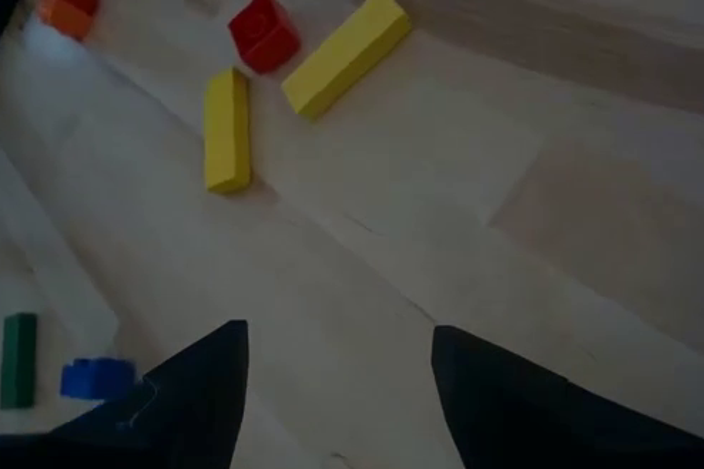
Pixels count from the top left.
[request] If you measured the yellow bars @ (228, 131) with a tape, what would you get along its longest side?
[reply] 7.8 centimetres
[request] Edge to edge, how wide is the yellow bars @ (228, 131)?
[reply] 2.9 centimetres
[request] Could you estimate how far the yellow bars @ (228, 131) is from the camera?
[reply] 27.2 centimetres
